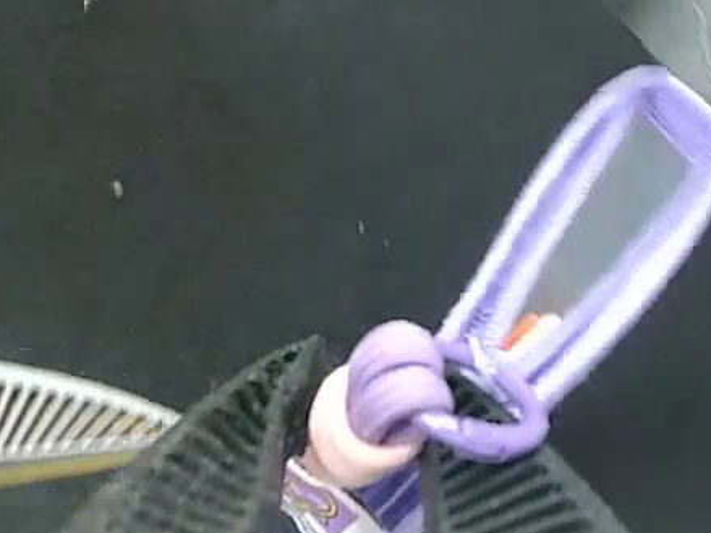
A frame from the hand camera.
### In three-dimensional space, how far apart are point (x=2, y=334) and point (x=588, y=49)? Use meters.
0.355

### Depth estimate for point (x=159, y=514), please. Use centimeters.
8.9

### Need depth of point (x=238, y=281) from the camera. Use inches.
14.3

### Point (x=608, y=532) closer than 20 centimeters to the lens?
Yes

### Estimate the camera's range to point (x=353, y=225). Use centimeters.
37.9

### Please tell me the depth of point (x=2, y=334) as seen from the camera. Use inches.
13.3

